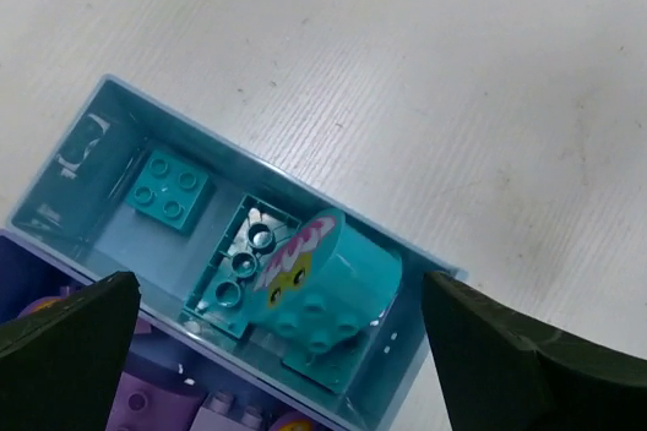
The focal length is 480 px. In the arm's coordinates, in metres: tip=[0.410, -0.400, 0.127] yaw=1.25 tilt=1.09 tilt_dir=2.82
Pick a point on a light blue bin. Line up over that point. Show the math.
Light blue bin: pixel (77, 168)
Going straight down, the gripper lands at: (279, 291)
Offset right in the picture ≈ -0.087 m
Offset up in the picture ≈ 0.053 m
Picture right, in the arm's axes = (cos(yaw), sin(yaw)) = (cos(1.25), sin(1.25)) = (0.315, 0.949)
Picture up, in the arm's axes = (-sin(yaw), cos(yaw)) = (-0.949, 0.315)
Move = offset right * picture right + offset up * picture up = -0.087 * (0.315, 0.949) + 0.053 * (-0.949, 0.315) = (-0.078, -0.066) m
Goal = tip + move = (0.410, -0.400) + (-0.078, -0.066) = (0.332, -0.466) m
Distance to move = sqrt((-0.078)^2 + (-0.066)^2) = 0.102 m
Lined up already (within 0.02 m)? 0.102 >= 0.02, so no
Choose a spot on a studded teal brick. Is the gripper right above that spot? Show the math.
Studded teal brick: pixel (233, 272)
Going straight down, the gripper lands at: (279, 291)
Offset right in the picture ≈ -0.023 m
Offset up in the picture ≈ 0.012 m
Picture right, in the arm's axes = (cos(yaw), sin(yaw)) = (cos(1.25), sin(1.25)) = (0.315, 0.949)
Picture up, in the arm's axes = (-sin(yaw), cos(yaw)) = (-0.949, 0.315)
Move = offset right * picture right + offset up * picture up = -0.023 * (0.315, 0.949) + 0.012 * (-0.949, 0.315) = (-0.019, -0.018) m
Goal = tip + move = (0.410, -0.400) + (-0.019, -0.018) = (0.391, -0.418) m
Distance to move = sqrt((-0.019)^2 + (-0.018)^2) = 0.026 m
Lined up (within 0.02 m)? 0.026 >= 0.02, so no
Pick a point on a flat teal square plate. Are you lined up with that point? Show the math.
Flat teal square plate: pixel (172, 186)
Going straight down, the gripper lands at: (279, 291)
Offset right in the picture ≈ -0.054 m
Offset up in the picture ≈ 0.055 m
Picture right, in the arm's axes = (cos(yaw), sin(yaw)) = (cos(1.25), sin(1.25)) = (0.315, 0.949)
Picture up, in the arm's axes = (-sin(yaw), cos(yaw)) = (-0.949, 0.315)
Move = offset right * picture right + offset up * picture up = -0.054 * (0.315, 0.949) + 0.055 * (-0.949, 0.315) = (-0.069, -0.034) m
Goal = tip + move = (0.410, -0.400) + (-0.069, -0.034) = (0.341, -0.434) m
Distance to move = sqrt((-0.069)^2 + (-0.034)^2) = 0.077 m
Lined up (within 0.02 m)? 0.077 >= 0.02, so no
